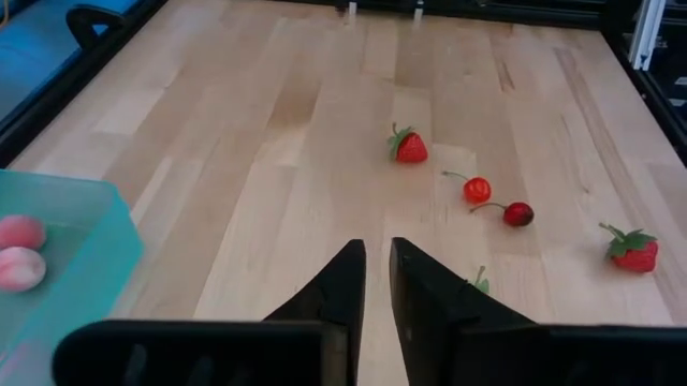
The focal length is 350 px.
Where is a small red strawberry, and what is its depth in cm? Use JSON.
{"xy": [633, 248], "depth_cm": 28.7}
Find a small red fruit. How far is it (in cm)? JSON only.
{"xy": [519, 213], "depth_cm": 31.6}
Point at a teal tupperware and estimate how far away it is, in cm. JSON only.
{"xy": [91, 251], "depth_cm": 23.4}
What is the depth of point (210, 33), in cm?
51.8
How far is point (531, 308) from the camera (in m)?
0.281
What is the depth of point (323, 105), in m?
0.425
